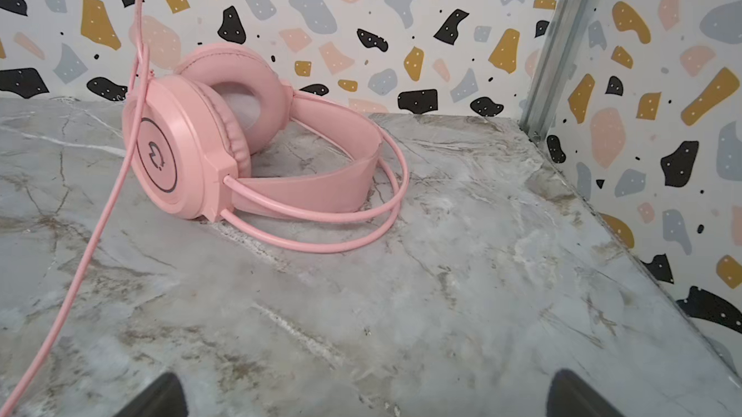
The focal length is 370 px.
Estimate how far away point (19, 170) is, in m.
0.329
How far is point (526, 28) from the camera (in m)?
0.479
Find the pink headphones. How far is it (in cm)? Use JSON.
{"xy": [195, 146], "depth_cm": 24.5}
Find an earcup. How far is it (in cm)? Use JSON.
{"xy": [225, 63], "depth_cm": 31.7}
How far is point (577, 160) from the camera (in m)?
0.470
